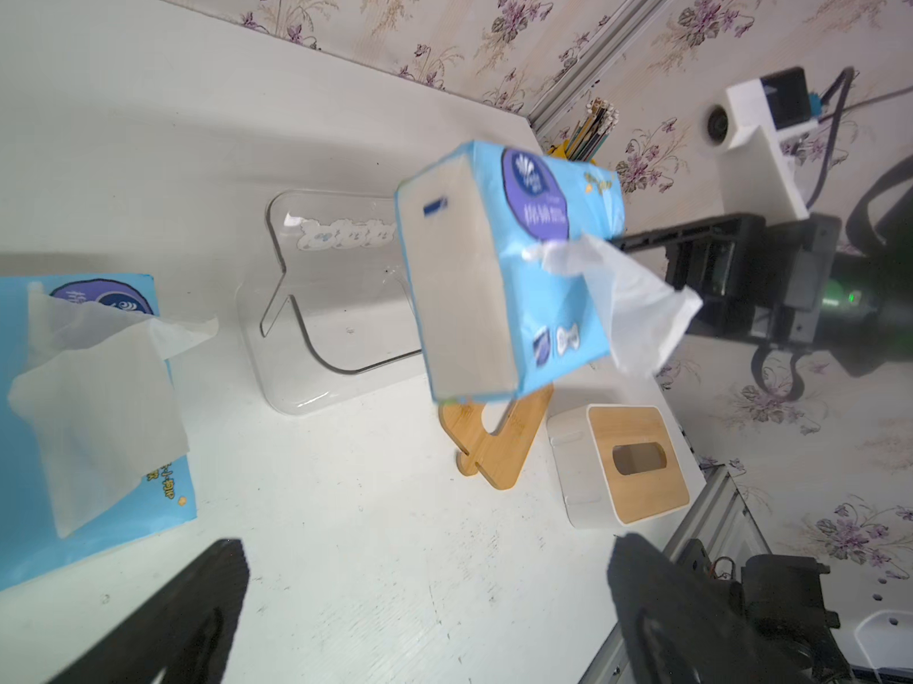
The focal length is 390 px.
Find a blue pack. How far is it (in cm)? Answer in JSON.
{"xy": [508, 319], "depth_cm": 13.7}
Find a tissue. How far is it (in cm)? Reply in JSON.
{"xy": [91, 393], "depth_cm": 16.0}
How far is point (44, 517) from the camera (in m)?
0.16
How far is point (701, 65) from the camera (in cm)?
64.9
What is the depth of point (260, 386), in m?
0.29
